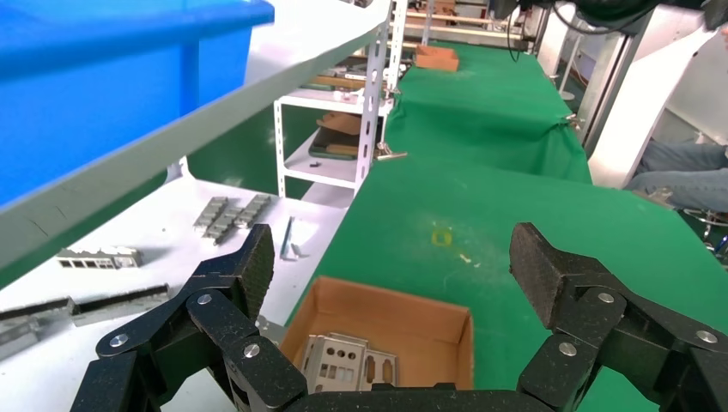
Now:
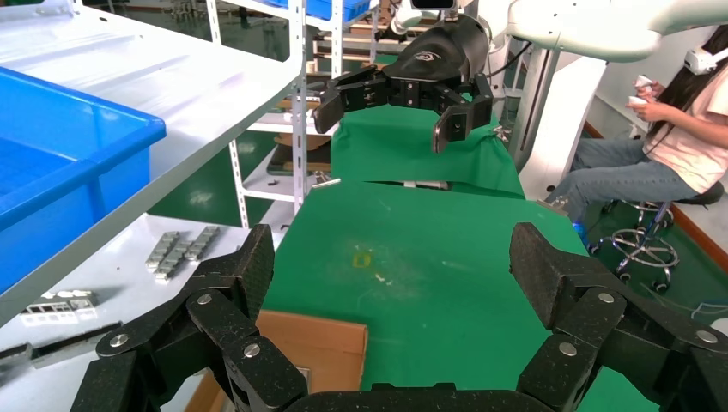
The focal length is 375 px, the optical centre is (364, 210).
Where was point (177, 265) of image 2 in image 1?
[226, 231]
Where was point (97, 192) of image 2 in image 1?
[193, 67]
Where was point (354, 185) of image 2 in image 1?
[421, 161]
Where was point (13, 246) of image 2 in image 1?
[84, 106]
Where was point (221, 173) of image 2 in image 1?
[258, 155]
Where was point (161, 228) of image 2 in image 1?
[209, 193]
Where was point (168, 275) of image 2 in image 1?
[217, 241]
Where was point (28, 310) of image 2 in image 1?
[71, 263]
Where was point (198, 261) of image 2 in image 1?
[249, 229]
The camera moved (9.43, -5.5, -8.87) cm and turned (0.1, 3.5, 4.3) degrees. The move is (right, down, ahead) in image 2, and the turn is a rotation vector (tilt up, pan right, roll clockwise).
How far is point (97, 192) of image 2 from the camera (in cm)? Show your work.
Match in image 1: (193, 67)
Lens distortion: small
With the camera's turn undone = (193, 67) rotated by (-0.1, -3.5, -4.3) degrees = (154, 78)
Shift in y = 78 - 192 = -114 px
Pixels from centre = 78 - 210 = -132 px
Depth = (focal length * move down - pixels from centre * move ahead) / shift = (375 * (-5.5) - (-132) * (-8.87)) / (-114) = (-2062.5 - 1170.84) / (-114) = -3233.34 / (-114) = 28.4 cm
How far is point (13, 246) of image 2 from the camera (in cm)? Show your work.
Match in image 1: (84, 106)
Lens distortion: small
With the camera's turn undone = (84, 106) rotated by (-0.1, -3.5, -4.3) degrees = (39, 125)
Shift in y = 125 - 246 = -121 px
Pixels from centre = 125 - 210 = -85 px
Depth = (focal length * move down - pixels from centre * move ahead) / shift = (375 * (-5.5) - (-85) * (-8.87)) / (-121) = (-2062.5 - 753.95) / (-121) = -2816.45 / (-121) = 23.3 cm
